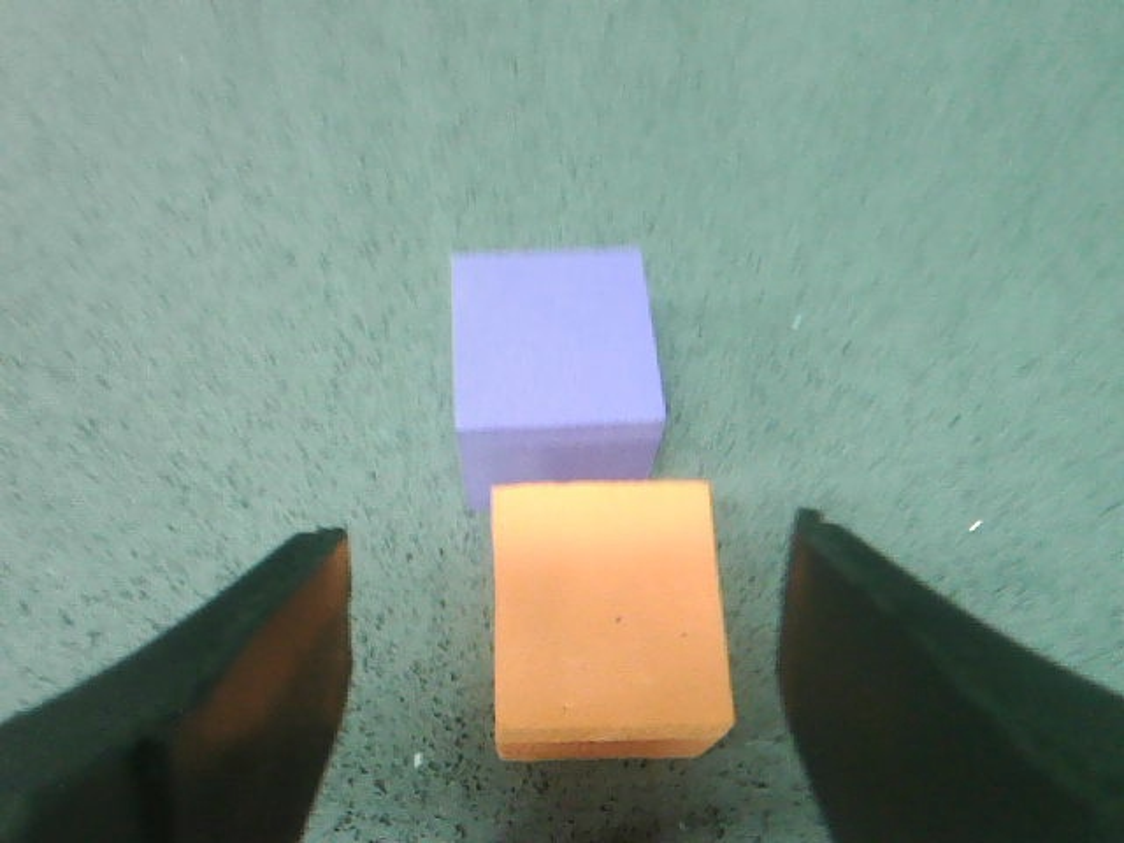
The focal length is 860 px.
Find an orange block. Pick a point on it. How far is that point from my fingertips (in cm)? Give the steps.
Where the fingertips would meet: at (560, 632), depth ≈ 11.6 cm
Orange block: at (610, 631), depth ≈ 21.2 cm
Ahead = object depth - fingertip depth = 21.2 - 11.6 = 9.6 cm
Right of the fingertips ≈ 1.2 cm
Down from the fingertips ≈ 2.7 cm
Distance = √(ahead² + right² + down²) = √(9.6² + 1.2² + 2.7²) = 10.0 cm
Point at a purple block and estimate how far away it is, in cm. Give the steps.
Location: (555, 367)
Edges: (455, 384), (656, 354)
Size in the image = √((656 - 455)² + (384 - 354)²) = 203 px
Real size ≈ 5.9 cm
Distance = focal length × real size / size in the image = 860 × 5.9 / 203 = 25.0 cm
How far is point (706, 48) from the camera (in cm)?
40.7
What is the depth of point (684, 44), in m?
0.407
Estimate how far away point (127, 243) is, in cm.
34.1
